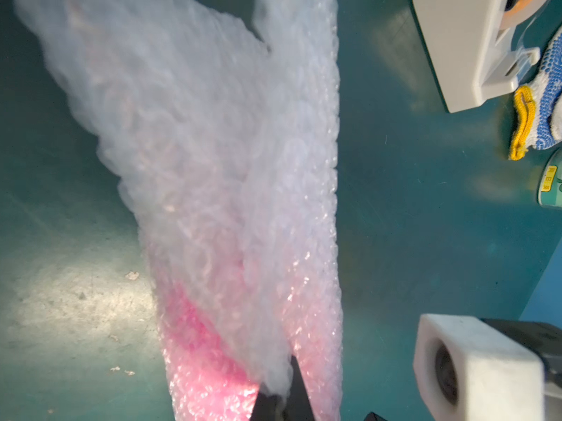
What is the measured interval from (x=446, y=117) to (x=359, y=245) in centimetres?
13.6

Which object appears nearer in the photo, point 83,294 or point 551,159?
point 83,294

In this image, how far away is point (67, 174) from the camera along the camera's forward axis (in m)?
0.112

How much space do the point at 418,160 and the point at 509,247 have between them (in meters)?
0.259

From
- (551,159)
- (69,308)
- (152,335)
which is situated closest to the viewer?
(69,308)

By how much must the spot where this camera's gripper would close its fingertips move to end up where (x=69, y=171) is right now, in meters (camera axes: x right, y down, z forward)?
(-0.100, -0.070, 0.018)

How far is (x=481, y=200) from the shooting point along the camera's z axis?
0.903ft

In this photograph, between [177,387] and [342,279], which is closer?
[177,387]

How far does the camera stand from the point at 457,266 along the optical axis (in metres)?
0.288

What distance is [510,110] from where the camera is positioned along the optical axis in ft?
0.843

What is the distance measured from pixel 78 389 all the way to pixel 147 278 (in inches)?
2.91

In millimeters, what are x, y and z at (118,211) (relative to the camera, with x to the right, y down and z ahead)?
(-85, 1, 124)

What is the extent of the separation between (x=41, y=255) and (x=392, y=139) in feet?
0.771

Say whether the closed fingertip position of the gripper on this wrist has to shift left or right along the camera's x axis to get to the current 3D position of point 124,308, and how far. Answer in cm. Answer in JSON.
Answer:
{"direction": "left", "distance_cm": 9.2}

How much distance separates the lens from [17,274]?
113 mm

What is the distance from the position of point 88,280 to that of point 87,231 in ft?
0.086

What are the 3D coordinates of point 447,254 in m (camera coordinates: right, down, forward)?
(0.193, 0.048, 0.271)

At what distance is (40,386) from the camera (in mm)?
128

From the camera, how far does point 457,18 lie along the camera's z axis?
156 millimetres

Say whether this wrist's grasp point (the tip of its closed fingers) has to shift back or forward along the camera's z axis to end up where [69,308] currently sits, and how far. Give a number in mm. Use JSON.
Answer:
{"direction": "forward", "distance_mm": 31}

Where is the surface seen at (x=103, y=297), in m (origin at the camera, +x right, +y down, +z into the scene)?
(-0.099, 0.045, 0.130)

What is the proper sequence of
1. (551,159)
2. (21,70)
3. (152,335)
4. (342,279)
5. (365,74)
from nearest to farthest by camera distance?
(21,70) < (152,335) < (365,74) < (342,279) < (551,159)

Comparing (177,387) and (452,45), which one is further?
(452,45)

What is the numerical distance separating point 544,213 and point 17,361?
0.599m

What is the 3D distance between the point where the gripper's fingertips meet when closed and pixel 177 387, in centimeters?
6.6

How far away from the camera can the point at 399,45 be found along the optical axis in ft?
0.574

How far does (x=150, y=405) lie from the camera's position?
158mm
